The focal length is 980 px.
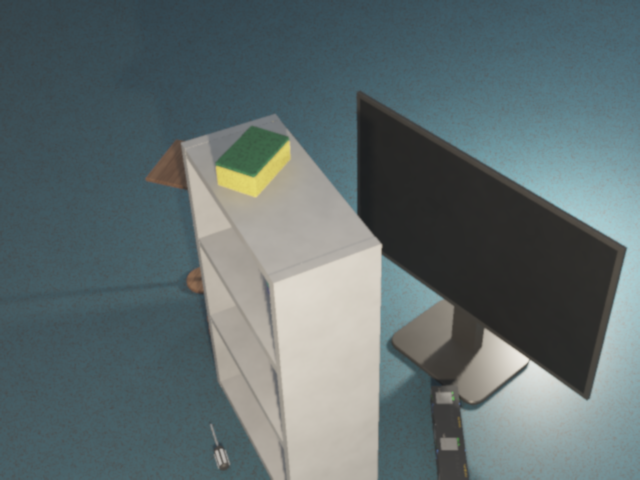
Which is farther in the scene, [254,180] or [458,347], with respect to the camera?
[458,347]

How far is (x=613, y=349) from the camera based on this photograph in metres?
1.825

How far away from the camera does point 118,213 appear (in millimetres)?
2154

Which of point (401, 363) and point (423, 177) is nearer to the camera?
point (423, 177)

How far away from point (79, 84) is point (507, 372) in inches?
54.46

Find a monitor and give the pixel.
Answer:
[483, 261]

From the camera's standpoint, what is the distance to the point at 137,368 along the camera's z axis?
1.825m

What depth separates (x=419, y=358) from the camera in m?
1.809

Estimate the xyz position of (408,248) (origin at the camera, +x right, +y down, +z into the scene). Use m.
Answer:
(0.162, 0.016, 1.792)

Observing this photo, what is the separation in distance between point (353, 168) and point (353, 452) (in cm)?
87.2

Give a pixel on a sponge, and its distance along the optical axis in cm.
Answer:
(253,161), 132.9 cm

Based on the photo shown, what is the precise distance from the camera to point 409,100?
2442mm

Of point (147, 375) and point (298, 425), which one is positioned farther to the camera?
point (147, 375)

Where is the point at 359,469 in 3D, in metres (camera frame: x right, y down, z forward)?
(0.063, 0.366, 1.568)

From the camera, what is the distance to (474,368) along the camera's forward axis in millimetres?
1788

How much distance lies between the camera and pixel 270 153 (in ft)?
4.401

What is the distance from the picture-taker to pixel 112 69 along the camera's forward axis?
8.488 ft

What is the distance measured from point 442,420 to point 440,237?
0.313m

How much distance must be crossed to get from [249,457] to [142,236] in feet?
2.049
